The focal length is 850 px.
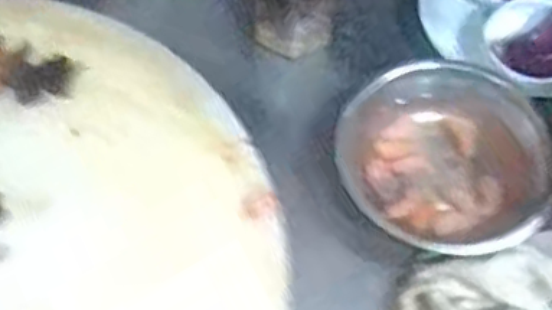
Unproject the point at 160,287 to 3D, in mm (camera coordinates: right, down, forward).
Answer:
(-73, 84, 534)

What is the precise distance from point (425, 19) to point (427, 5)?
1.3 cm

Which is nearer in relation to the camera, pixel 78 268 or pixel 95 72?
pixel 78 268

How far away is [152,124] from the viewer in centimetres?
58.6

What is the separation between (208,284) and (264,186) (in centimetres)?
7.8

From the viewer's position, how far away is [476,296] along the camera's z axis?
0.62m

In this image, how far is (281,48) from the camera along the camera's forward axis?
0.74 metres

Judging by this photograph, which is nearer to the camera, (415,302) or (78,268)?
(78,268)

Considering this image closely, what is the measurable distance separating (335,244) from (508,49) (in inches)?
9.23

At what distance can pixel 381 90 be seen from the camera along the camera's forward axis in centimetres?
69.0

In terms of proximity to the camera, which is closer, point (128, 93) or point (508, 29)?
point (128, 93)

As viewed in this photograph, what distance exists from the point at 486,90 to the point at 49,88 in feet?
1.09

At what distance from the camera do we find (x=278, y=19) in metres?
0.73

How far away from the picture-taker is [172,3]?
777mm

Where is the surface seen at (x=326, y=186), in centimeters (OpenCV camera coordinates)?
(3.9, 2.5, 66.4)

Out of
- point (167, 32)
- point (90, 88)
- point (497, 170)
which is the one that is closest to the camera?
point (90, 88)

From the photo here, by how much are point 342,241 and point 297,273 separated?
0.04 meters

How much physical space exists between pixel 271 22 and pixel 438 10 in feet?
0.50

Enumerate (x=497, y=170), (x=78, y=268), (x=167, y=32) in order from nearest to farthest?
(x=78, y=268)
(x=497, y=170)
(x=167, y=32)

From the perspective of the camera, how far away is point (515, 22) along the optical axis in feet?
2.44

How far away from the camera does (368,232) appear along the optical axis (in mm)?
654

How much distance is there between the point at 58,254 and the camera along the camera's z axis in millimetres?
535

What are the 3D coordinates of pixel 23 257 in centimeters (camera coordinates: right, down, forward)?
(-16.1, 6.6, 53.0)
